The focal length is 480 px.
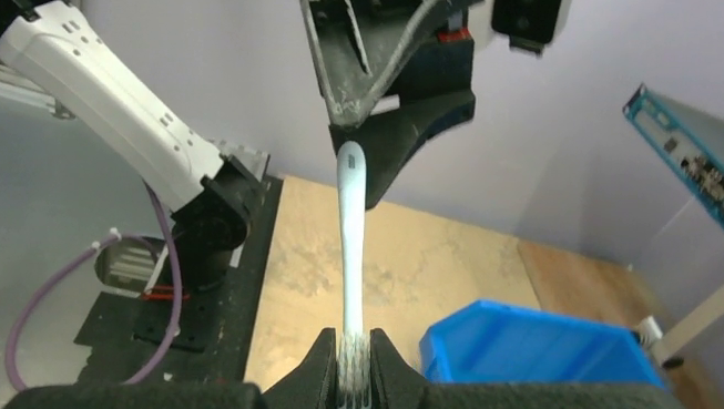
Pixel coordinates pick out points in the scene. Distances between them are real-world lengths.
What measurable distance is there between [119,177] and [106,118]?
0.801 feet

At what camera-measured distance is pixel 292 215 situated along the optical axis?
0.710 m

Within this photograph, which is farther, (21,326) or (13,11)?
(21,326)

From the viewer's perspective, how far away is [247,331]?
0.524 metres

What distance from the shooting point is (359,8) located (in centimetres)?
25.8

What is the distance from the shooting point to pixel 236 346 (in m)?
0.506

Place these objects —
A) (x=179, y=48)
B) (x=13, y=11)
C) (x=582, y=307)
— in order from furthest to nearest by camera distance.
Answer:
(x=582, y=307) → (x=179, y=48) → (x=13, y=11)

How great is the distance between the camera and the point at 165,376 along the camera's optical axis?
44.7 cm

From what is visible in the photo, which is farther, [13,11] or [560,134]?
[560,134]

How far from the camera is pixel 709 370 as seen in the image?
730mm

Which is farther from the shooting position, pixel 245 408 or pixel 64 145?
pixel 64 145

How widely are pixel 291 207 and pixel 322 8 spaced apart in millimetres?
489

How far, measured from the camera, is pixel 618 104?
752 millimetres

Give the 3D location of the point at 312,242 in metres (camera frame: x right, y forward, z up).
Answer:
(-0.070, 0.678, -0.053)

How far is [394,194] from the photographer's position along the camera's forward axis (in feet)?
2.781

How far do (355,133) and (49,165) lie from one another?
504mm

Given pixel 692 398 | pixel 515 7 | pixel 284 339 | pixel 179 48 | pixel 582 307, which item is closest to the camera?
pixel 692 398

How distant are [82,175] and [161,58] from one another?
0.684ft

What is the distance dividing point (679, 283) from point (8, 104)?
1108mm

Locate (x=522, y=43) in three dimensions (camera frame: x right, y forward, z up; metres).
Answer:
(0.103, 0.310, 0.103)

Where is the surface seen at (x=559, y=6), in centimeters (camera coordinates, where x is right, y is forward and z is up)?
(11.7, 28.5, 11.7)

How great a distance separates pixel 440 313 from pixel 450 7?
0.467 meters

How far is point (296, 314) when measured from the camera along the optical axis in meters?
0.565
